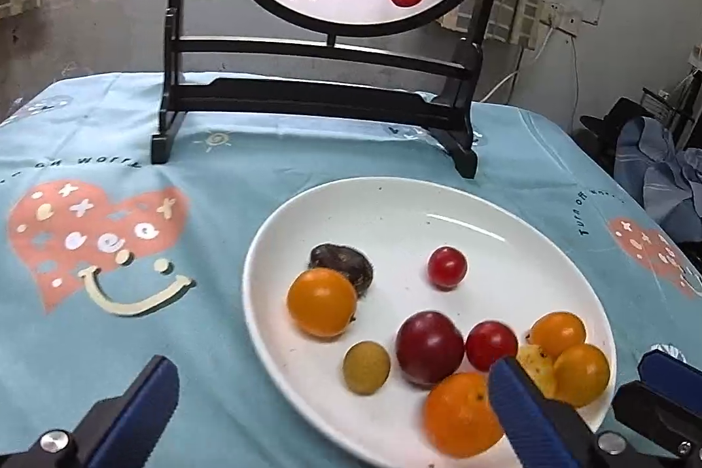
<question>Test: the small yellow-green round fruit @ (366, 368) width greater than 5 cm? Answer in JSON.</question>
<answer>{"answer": false}</answer>
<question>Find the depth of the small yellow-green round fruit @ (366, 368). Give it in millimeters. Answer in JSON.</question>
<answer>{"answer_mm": 199}</answer>
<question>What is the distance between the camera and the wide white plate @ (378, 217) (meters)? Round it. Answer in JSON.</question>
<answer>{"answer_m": 0.33}</answer>
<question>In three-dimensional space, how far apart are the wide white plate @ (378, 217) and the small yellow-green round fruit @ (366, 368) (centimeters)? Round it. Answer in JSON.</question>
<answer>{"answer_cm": 16}</answer>
